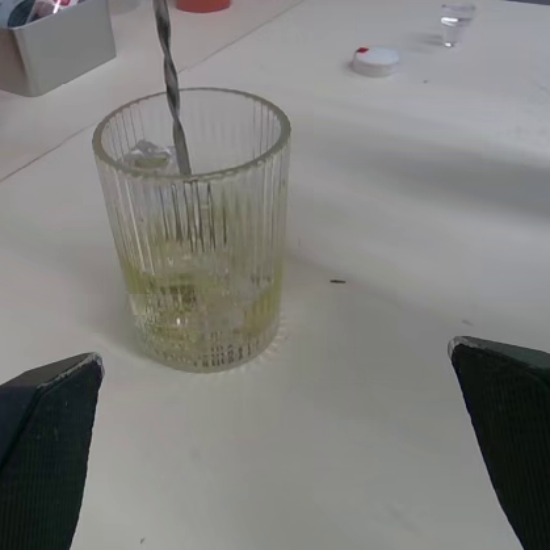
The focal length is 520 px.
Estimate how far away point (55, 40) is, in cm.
41.9
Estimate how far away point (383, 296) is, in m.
0.255
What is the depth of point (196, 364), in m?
0.218
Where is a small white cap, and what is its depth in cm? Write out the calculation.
Pixel: (374, 62)
Edges: (353, 61), (398, 61)
Size in the image = 398 - 353 = 45 px
True size: about 3.7 cm
Depth = focal length * true size / size in the image = 520 * 3.7 / 45 = 42.8 cm
